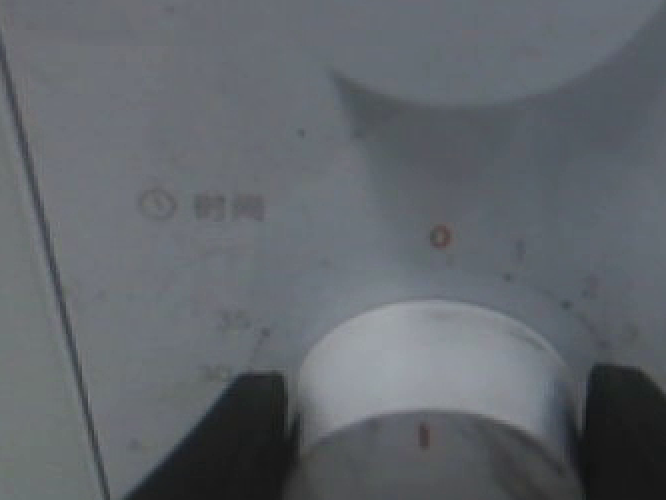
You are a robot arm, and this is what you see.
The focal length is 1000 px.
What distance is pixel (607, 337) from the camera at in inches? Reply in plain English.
The z-distance from the camera to pixel (607, 337) is 4.8 inches.
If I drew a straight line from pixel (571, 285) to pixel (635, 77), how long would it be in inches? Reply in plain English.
Measured in 3D, the distance from pixel (571, 285) to pixel (635, 77) is 1.1 inches.
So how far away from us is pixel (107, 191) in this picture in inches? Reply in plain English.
Pixel (107, 191) appears at a camera distance of 4.6 inches.
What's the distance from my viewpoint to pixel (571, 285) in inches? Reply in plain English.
Pixel (571, 285) appears at a camera distance of 4.6 inches.
